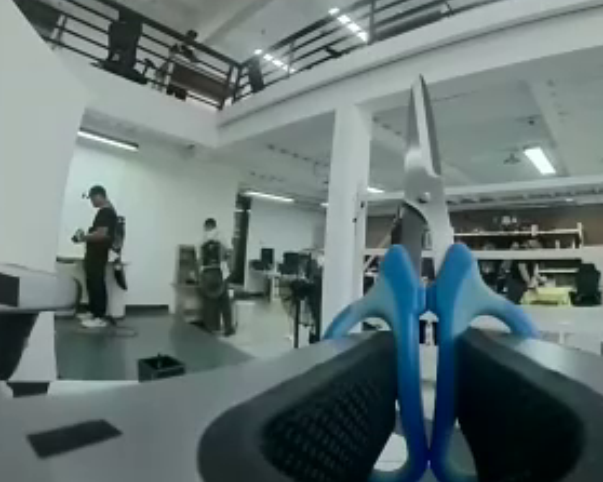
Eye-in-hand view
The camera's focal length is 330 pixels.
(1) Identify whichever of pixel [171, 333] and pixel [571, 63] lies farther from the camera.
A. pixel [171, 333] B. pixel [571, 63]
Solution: A
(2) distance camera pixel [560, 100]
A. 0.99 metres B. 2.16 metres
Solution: B
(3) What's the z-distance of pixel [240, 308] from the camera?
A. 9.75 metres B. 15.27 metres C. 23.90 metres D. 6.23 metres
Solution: D
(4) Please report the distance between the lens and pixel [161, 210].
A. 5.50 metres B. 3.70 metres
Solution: A
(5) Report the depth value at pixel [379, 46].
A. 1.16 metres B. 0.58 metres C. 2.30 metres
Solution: C
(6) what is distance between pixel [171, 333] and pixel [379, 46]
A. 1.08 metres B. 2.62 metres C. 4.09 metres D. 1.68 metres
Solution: C
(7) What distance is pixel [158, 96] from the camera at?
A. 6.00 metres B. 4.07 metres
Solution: B
